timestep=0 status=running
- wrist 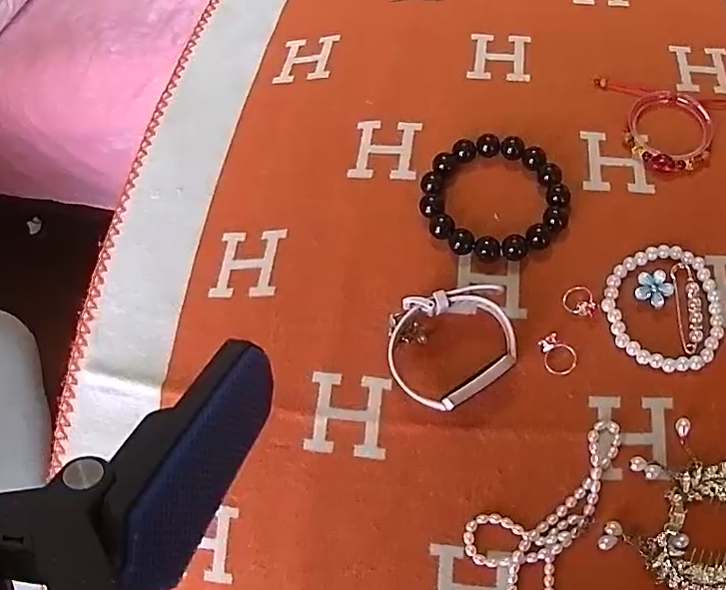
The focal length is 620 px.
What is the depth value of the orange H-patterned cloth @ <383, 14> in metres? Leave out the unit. 0.523
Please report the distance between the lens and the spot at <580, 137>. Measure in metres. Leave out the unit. 0.409
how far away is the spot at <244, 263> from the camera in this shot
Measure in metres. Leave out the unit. 0.454
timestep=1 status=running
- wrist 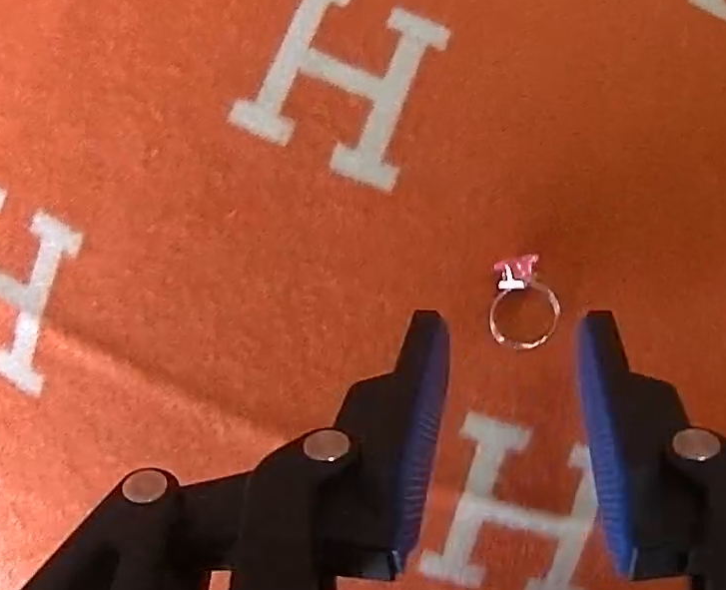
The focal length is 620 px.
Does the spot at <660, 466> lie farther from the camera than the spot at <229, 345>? No
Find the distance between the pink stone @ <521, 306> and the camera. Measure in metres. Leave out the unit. 0.157
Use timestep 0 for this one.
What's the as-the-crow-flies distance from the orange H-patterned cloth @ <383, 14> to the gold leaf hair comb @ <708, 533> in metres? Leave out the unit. 0.491
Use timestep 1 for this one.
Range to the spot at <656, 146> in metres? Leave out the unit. 0.157
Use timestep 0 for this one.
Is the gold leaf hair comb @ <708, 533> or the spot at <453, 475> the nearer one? gold leaf hair comb @ <708, 533>
